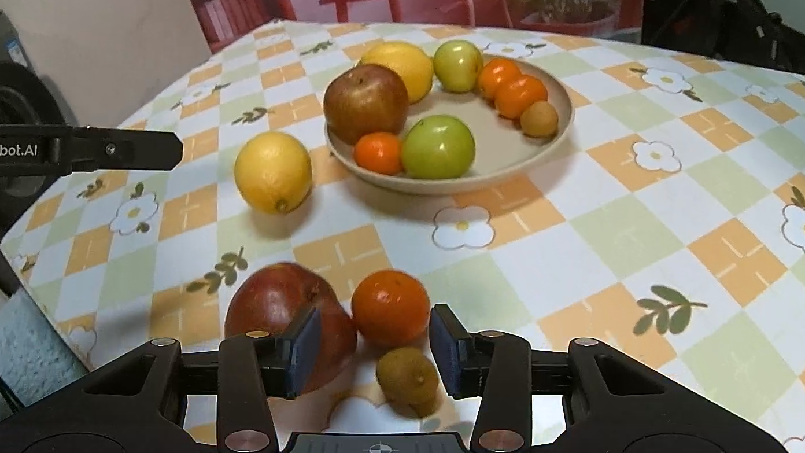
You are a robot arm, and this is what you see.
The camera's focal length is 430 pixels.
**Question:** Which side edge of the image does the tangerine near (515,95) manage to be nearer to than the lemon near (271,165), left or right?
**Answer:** right

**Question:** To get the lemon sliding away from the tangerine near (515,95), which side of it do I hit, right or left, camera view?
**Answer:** right

